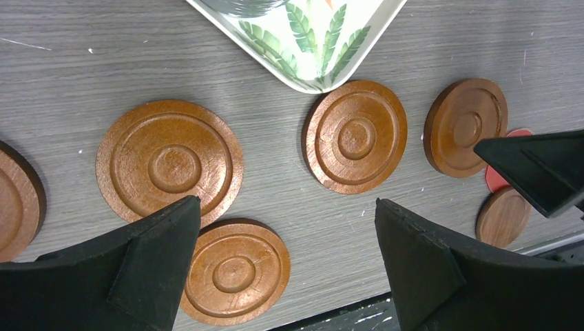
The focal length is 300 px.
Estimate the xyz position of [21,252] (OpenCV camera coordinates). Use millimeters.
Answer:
(-206, 65, 224)

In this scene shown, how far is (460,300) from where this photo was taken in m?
0.074

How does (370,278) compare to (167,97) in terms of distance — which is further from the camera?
(370,278)

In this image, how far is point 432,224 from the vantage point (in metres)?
0.103

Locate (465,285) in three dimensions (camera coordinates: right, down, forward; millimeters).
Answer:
(43, 29, 72)

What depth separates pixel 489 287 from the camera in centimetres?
6.3

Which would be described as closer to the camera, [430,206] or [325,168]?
[325,168]

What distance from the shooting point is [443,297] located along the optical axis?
82mm

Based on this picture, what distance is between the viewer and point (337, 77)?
0.832 feet

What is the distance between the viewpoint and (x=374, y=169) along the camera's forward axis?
0.298m

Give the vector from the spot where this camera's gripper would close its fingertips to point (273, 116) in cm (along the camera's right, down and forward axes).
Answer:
(-1.3, -6.2, 11.1)

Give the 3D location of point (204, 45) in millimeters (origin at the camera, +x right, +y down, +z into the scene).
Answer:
(-67, -94, 228)

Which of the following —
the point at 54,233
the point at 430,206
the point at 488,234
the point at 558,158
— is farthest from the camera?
the point at 488,234

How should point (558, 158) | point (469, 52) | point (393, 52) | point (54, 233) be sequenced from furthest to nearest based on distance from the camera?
point (469, 52) → point (393, 52) → point (54, 233) → point (558, 158)

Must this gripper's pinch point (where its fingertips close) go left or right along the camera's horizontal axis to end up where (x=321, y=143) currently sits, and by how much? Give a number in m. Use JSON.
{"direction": "right", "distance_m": 0.030}

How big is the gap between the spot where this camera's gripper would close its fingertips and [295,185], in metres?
0.135

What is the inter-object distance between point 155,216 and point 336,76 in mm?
195

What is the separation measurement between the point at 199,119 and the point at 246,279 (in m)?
0.159

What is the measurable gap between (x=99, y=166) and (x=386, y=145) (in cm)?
24.9

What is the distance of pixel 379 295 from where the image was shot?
36.3 centimetres

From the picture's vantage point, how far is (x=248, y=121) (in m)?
0.254

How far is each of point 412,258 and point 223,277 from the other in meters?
0.218

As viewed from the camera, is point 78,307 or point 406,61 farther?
point 406,61

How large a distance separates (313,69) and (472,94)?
0.183m

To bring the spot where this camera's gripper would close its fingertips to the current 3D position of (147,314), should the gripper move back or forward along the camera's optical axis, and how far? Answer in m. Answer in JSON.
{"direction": "back", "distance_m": 0.055}

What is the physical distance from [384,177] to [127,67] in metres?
0.247

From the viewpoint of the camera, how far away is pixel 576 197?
0.618 feet
